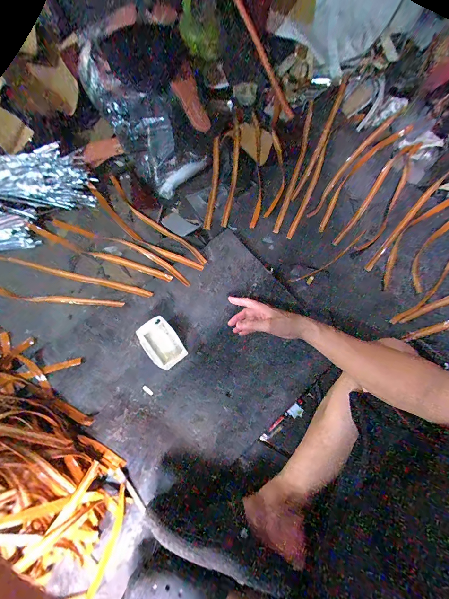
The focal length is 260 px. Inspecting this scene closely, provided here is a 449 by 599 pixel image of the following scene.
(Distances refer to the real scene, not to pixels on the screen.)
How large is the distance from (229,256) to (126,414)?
41.4 centimetres

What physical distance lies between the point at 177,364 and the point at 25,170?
0.69 meters

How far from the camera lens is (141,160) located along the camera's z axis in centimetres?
80.9

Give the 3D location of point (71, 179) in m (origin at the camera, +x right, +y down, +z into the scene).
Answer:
(-0.438, -0.344, 0.756)

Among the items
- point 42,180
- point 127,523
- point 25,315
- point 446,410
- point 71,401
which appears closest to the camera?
point 446,410

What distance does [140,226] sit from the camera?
748mm

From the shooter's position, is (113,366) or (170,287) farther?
(170,287)

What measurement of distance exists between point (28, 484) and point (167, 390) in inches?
10.22

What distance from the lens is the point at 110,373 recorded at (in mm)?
565

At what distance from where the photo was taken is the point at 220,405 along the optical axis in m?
0.55

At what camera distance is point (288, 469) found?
49.2cm

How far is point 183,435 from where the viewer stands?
1.711ft

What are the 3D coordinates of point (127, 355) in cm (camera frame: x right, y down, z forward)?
(-21.3, 12.2, 57.8)

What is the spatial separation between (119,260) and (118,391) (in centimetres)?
33.5

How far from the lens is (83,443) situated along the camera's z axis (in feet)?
1.66

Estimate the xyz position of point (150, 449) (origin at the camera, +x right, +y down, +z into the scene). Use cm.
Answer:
(-14.3, 28.9, 50.9)

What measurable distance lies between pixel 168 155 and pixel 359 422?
0.81 m

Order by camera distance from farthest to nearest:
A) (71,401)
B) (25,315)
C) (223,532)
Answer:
(25,315)
(71,401)
(223,532)

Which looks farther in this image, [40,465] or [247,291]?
[247,291]

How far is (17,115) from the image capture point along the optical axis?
710mm

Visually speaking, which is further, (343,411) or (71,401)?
(71,401)

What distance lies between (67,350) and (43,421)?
0.480ft

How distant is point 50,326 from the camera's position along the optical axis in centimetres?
62.4
